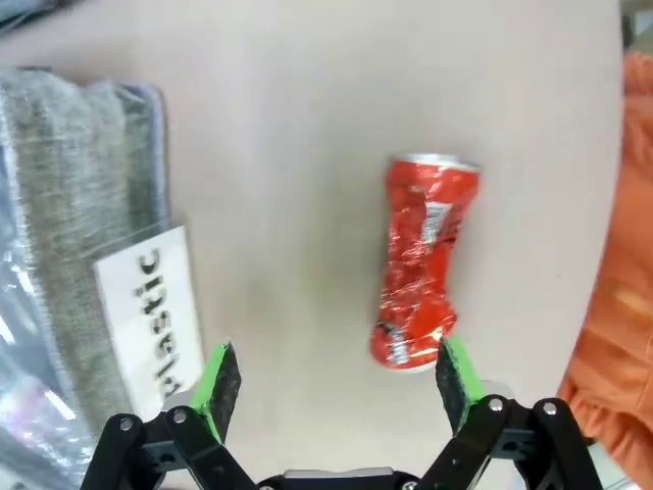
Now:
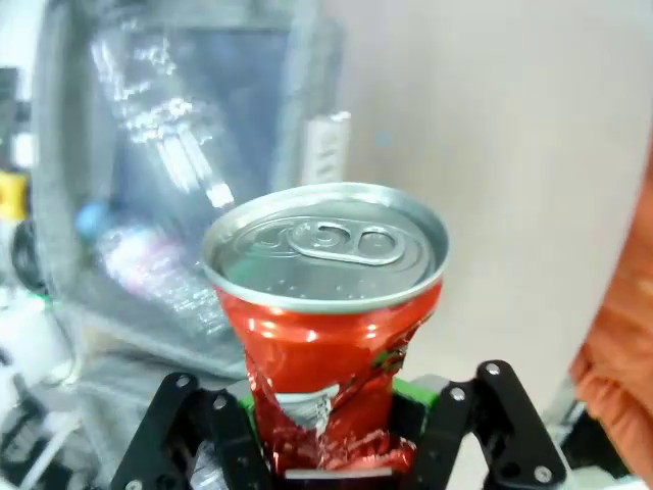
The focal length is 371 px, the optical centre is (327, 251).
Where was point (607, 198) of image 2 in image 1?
[563, 221]
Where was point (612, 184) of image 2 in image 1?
[567, 201]
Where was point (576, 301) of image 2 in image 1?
[540, 351]
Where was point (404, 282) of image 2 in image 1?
moved
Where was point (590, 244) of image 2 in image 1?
[547, 284]
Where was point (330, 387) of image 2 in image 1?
moved
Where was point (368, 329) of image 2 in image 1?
moved
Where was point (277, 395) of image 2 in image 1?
moved
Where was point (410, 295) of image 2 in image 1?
moved
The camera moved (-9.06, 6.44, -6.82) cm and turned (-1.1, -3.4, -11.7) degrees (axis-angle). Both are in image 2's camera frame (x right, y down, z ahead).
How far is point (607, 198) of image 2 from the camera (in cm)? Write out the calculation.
In image 1: (563, 221)
Lens distortion: too large to triangulate
Depth ≈ 29.6 cm
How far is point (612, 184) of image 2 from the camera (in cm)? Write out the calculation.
In image 1: (567, 201)
Lens distortion: too large to triangulate
Depth ≈ 29.0 cm
